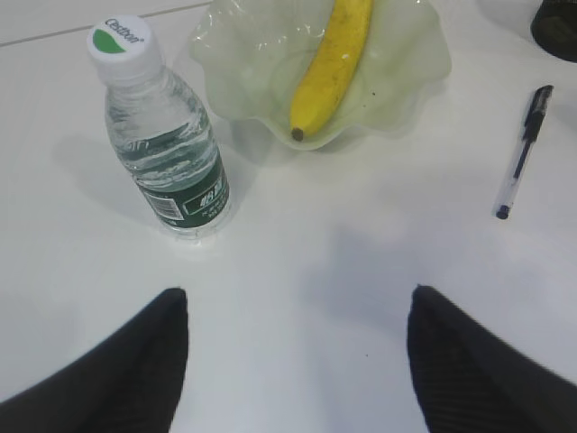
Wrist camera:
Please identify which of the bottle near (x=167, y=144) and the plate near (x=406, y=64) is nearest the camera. the bottle
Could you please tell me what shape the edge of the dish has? Wavy and scalloped
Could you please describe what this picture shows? A camera view from a gripper, with its dark fingers at the bottom edge, looks over a white table holding a clear bottle, a pen and a pale green dish with a yellow banana in it.
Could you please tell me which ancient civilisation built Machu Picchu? Machu Picchu was built by the Inca civilisation.
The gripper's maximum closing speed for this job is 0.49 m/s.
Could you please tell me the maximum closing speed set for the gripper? The maximum closing speed is set to 0.49 m/s.
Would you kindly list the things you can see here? I can see a bottle, a banana, a pale green dish, a pen, part of a dark object at the top right and two dark gripper fingers on a white table.
